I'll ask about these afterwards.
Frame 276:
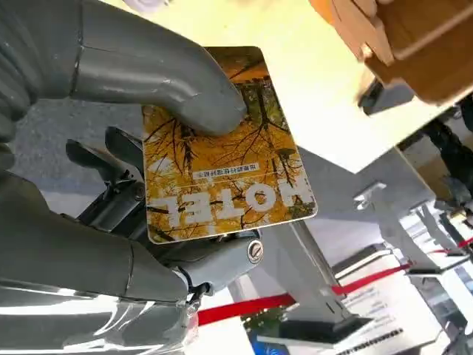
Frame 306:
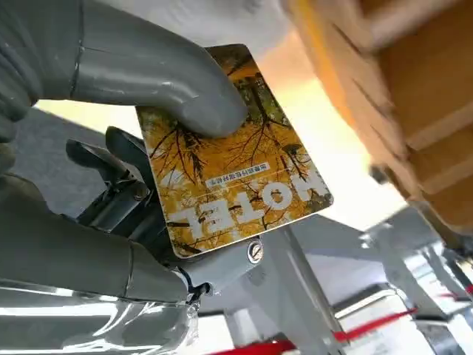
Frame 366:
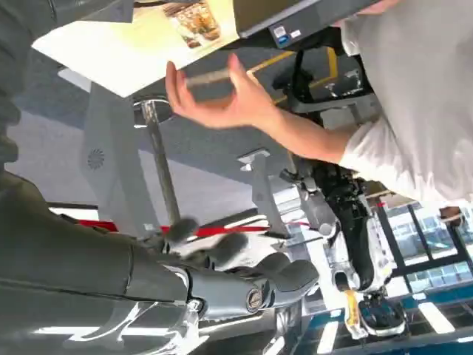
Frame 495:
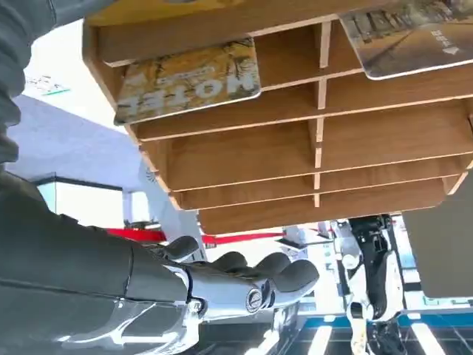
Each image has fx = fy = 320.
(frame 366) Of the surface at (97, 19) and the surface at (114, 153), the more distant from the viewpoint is the surface at (114, 153).
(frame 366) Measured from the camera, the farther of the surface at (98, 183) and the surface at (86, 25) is the surface at (98, 183).
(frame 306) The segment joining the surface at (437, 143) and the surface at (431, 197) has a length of 0.04 m.
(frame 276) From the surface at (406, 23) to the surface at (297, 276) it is 1.26 m.
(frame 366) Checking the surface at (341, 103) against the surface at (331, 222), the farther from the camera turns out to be the surface at (331, 222).
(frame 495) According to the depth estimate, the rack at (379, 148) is 0.20 m from the camera.
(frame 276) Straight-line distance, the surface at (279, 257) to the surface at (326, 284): 0.24 m.
